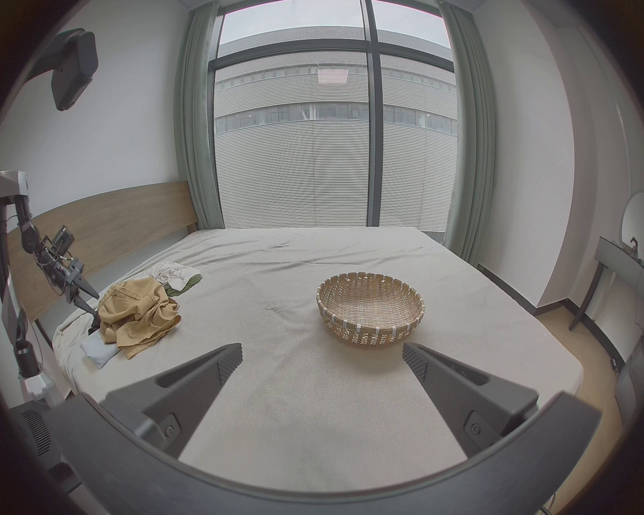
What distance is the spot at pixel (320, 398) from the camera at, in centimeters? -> Roughly 26.3 centimeters.
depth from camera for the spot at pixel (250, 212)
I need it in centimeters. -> Roughly 148.5 centimeters.
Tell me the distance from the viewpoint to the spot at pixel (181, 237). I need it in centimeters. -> Roughly 128.4 centimeters.
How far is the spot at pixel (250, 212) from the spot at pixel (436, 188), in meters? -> Roughly 1.645 meters.
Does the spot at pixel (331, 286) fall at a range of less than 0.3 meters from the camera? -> No.
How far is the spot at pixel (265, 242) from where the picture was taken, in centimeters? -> Roughly 106.4 centimeters.
